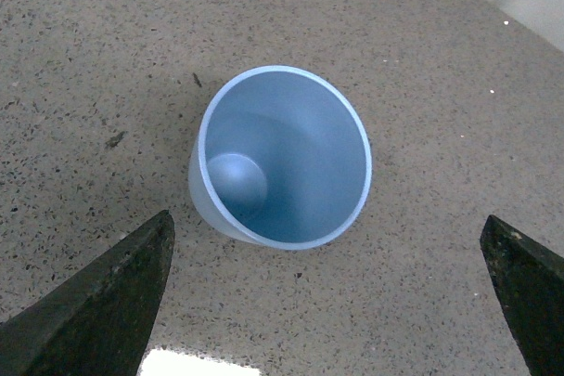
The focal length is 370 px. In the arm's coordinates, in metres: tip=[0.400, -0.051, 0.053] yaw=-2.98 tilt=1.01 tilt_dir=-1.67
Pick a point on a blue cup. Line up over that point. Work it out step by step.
Blue cup: at (280, 164)
Where the gripper would land: (209, 282)
Error right in the picture ≈ 0.030 m
Error up in the picture ≈ 0.071 m
Picture right, in the arm's axes = (cos(yaw), sin(yaw)) = (cos(-2.98), sin(-2.98)) = (-0.987, -0.161)
Picture up, in the arm's axes = (-sin(yaw), cos(yaw)) = (0.161, -0.987)
Move = error right × picture right + error up × picture up = 0.030 × (-0.987, -0.161) + 0.071 × (0.161, -0.987) = (-0.018, -0.075) m
Target = tip + move = (0.400, -0.051) + (-0.018, -0.075) = (0.382, -0.126) m
Distance to move = √((-0.018)² + (-0.075)²) = 0.077 m
Lined up already (within 0.02 m)? 0.077 ≥ 0.02, so no
